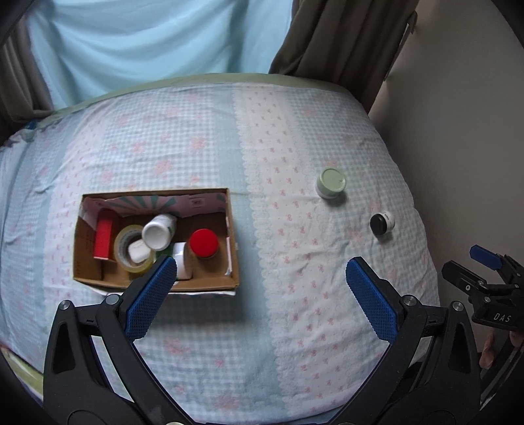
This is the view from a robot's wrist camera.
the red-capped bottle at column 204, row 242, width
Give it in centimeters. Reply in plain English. From the image, the width of the red-capped bottle at column 204, row 242 is estimated at 5.4 centimeters.
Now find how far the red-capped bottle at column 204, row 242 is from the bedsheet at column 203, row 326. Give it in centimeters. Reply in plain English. The real-world distance between the bedsheet at column 203, row 326 and the red-capped bottle at column 204, row 242 is approximately 16.4 centimeters.
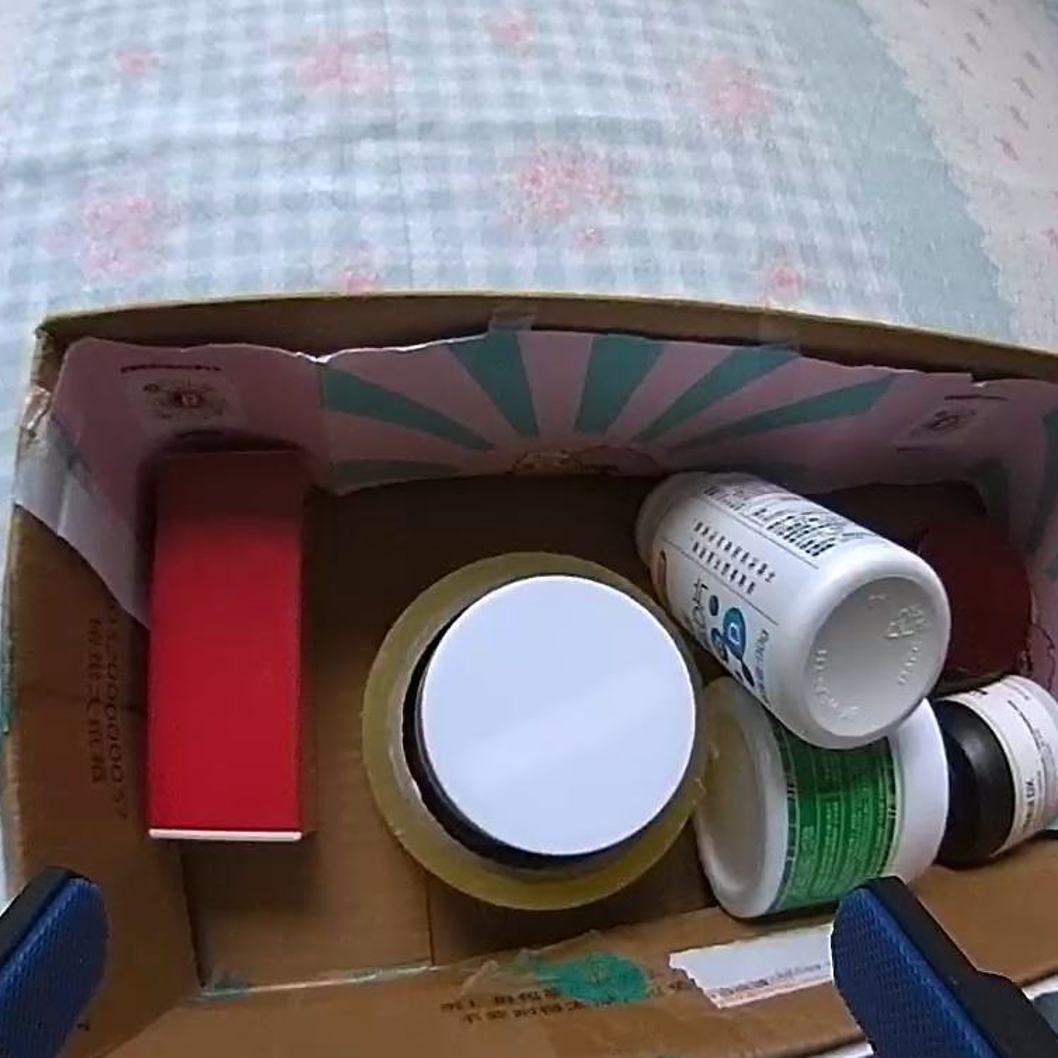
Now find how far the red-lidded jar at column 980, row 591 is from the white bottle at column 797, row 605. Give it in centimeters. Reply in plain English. The real-world distance between the white bottle at column 797, row 605 and the red-lidded jar at column 980, row 591 is approximately 11.4 centimeters.
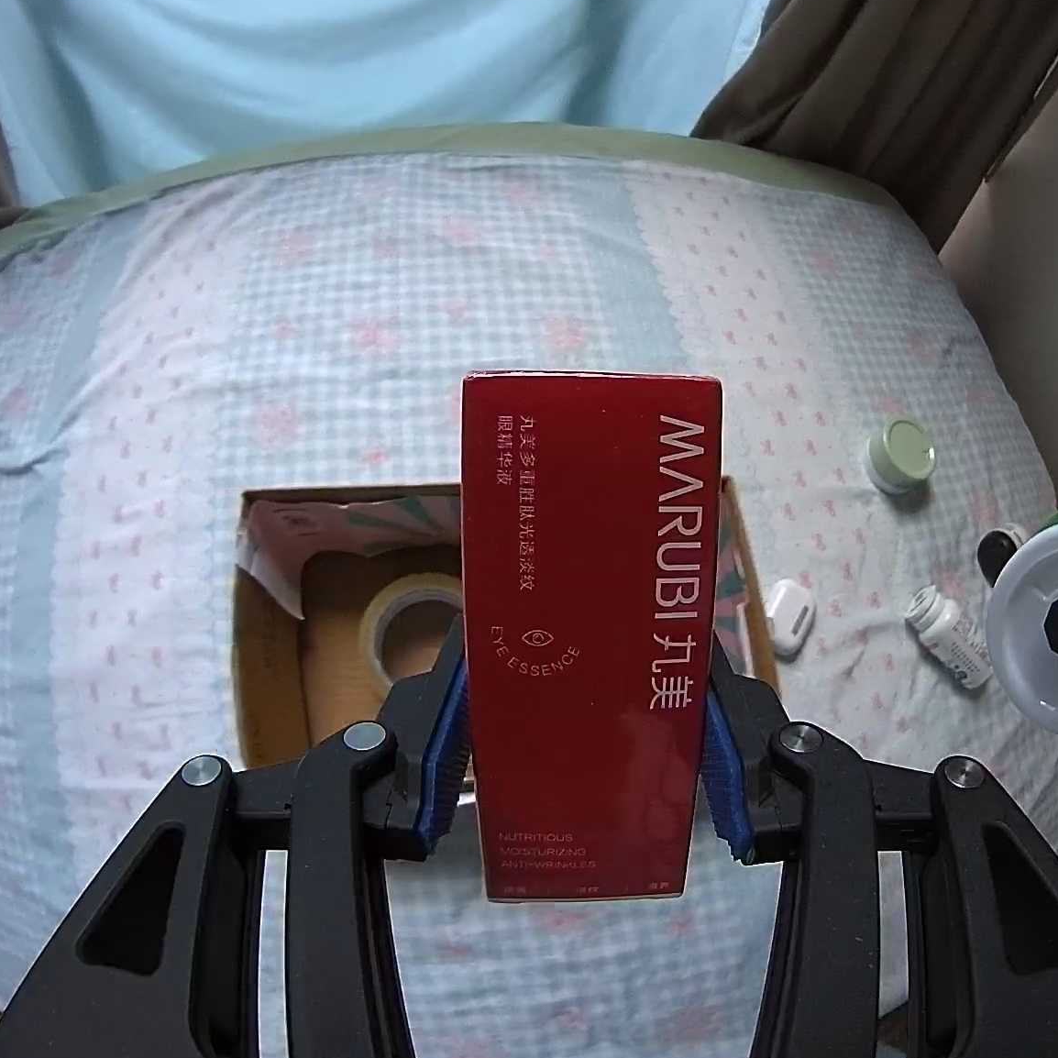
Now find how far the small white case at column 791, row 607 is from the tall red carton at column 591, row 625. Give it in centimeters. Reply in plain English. The real-world distance between the tall red carton at column 591, row 625 and the small white case at column 791, row 607 is approximately 37.7 centimeters.
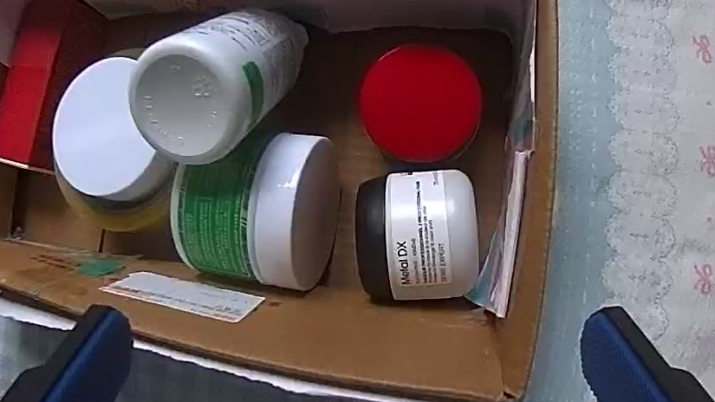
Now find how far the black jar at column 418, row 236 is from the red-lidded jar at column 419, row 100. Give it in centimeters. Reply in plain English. The real-world distance between the red-lidded jar at column 419, row 100 and the black jar at column 418, row 236 is approximately 5.7 centimeters.
